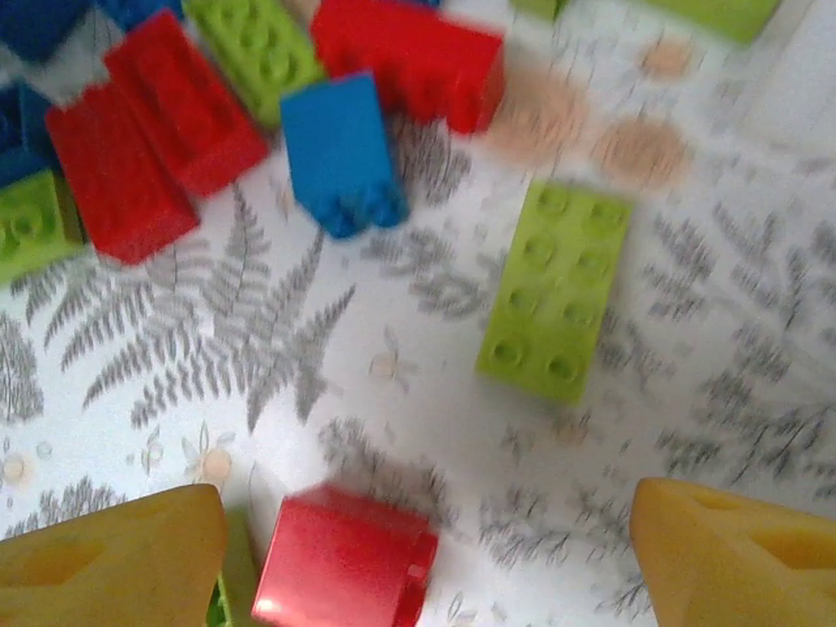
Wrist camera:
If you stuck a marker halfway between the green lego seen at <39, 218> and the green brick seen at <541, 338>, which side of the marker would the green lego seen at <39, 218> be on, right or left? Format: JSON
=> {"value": "left"}
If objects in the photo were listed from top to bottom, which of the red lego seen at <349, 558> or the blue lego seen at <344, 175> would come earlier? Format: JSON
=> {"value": "the blue lego"}
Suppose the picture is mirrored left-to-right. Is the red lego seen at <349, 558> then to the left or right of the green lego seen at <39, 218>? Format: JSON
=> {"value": "left"}
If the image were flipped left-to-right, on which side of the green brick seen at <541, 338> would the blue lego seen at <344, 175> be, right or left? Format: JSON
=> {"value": "right"}
